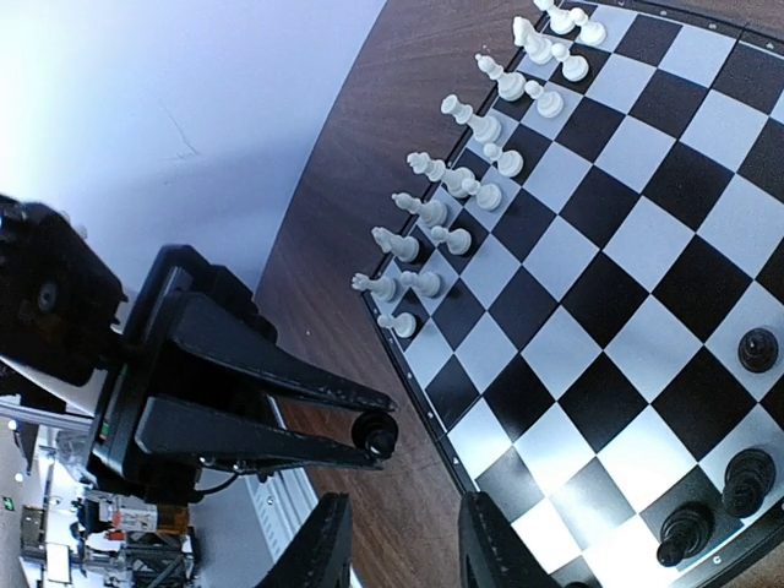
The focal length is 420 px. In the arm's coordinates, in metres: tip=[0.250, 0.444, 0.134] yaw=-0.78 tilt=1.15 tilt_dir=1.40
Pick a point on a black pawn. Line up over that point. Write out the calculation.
Black pawn: at (687, 529)
Going straight down, the gripper lands at: (595, 481)
Gap right in the image ≈ 0.042 m
Gap up in the image ≈ -0.022 m
Image right, in the arm's axes = (cos(yaw), sin(yaw)) = (cos(-0.78), sin(-0.78)) = (0.711, -0.703)
Image up, in the arm's axes = (-sin(yaw), cos(yaw)) = (0.703, 0.711)
Move = gap right · image right + gap up · image up = 0.042 · (0.711, -0.703) + (-0.022) · (0.703, 0.711) = (0.014, -0.045) m
Target = tip + move = (0.250, 0.444) + (0.014, -0.045) = (0.264, 0.399) m
Length of the move = √(0.014² + (-0.045)²) = 0.047 m
Already lined up (within 0.02 m)? 0.047 ≥ 0.02, so no
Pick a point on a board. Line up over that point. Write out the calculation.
Board: at (581, 388)
Going straight down, the gripper lands at: (595, 481)
Gap right in the image ≈ -0.002 m
Gap up in the image ≈ 0.042 m
Image right, in the arm's axes = (cos(yaw), sin(yaw)) = (cos(-0.78), sin(-0.78)) = (0.711, -0.703)
Image up, in the arm's axes = (-sin(yaw), cos(yaw)) = (0.703, 0.711)
Move = gap right · image right + gap up · image up = -0.002 · (0.711, -0.703) + 0.042 · (0.703, 0.711) = (0.028, 0.031) m
Target = tip + move = (0.250, 0.444) + (0.028, 0.031) = (0.278, 0.475) m
Length of the move = √(0.028² + 0.031²) = 0.042 m
Already lined up (within 0.02 m)? 0.042 ≥ 0.02, so no
